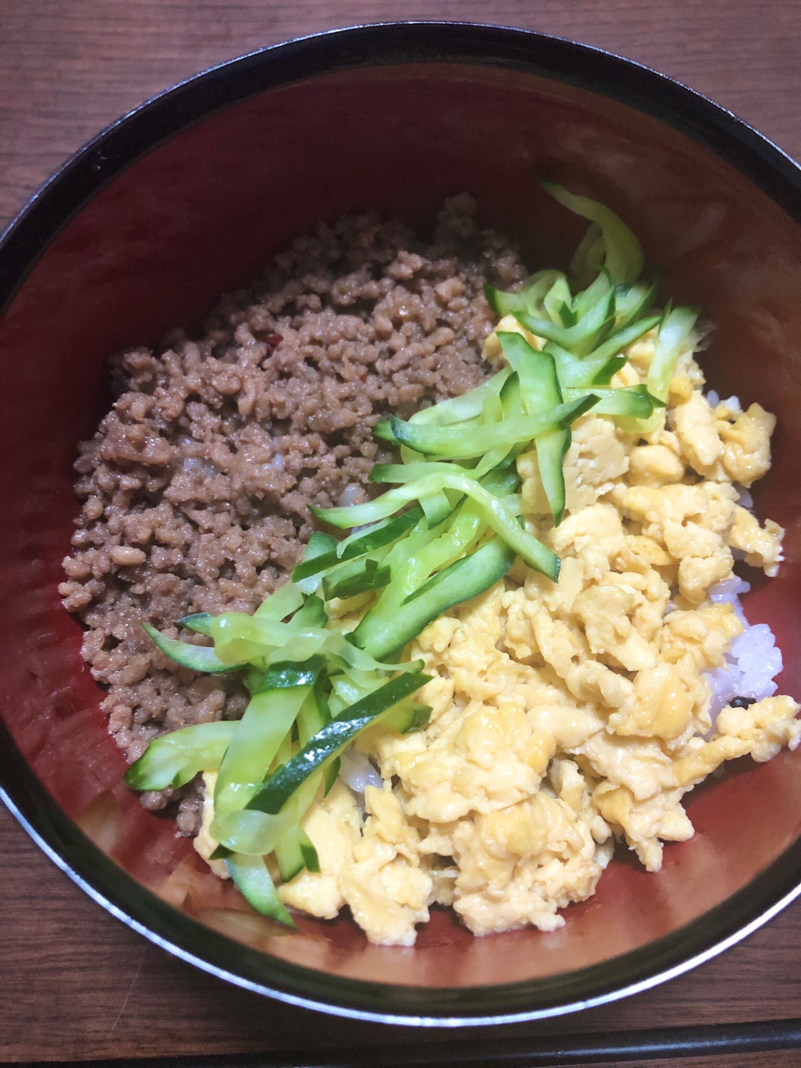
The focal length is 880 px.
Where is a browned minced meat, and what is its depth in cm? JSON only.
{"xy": [259, 446], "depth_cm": 15.7}
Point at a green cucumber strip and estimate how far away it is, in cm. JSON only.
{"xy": [488, 509], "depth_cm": 15.0}
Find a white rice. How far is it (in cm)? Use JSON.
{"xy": [743, 654], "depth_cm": 16.2}
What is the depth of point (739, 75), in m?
0.164
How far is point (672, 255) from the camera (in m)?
0.162
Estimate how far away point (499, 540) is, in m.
0.153
